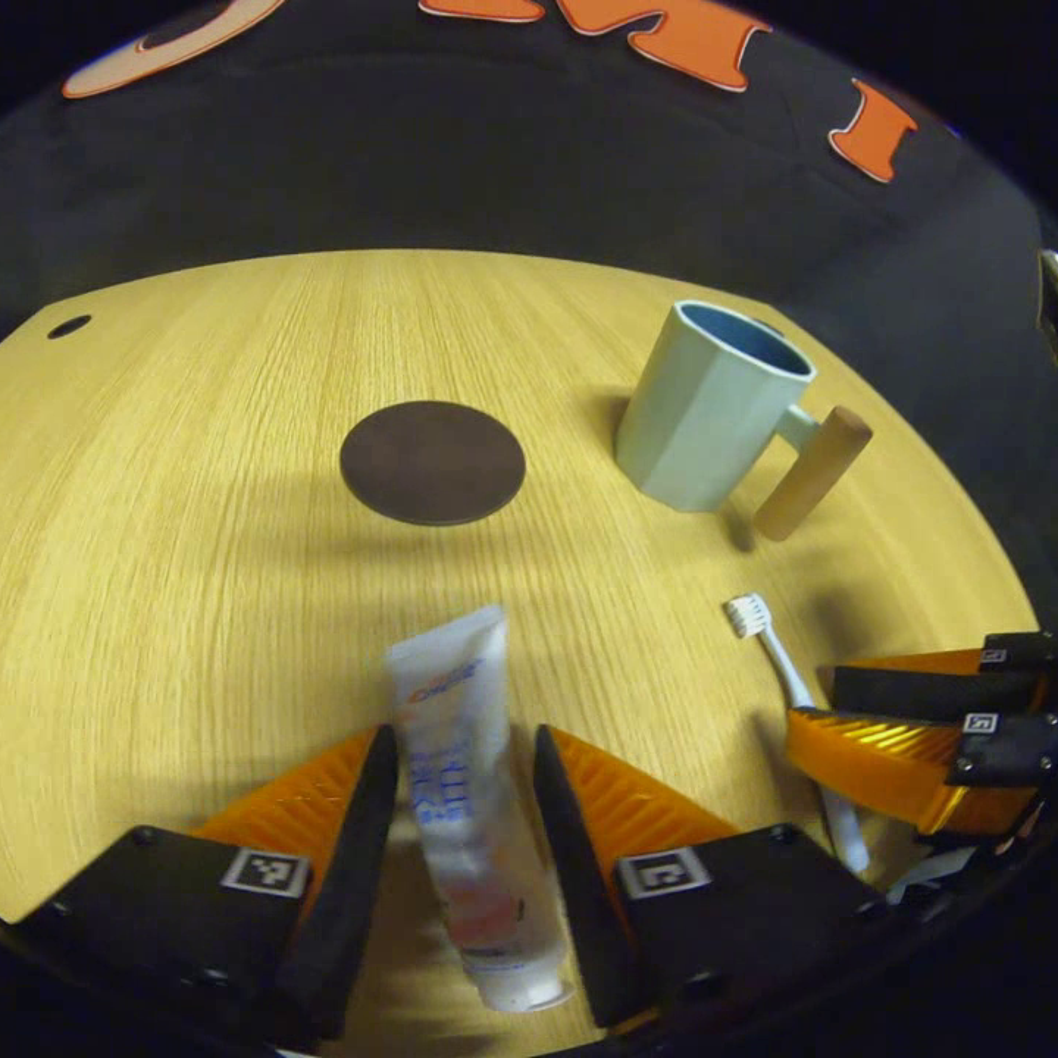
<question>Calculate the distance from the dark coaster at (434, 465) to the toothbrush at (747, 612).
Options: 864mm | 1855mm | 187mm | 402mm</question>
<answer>187mm</answer>
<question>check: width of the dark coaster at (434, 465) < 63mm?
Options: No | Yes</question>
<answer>No</answer>
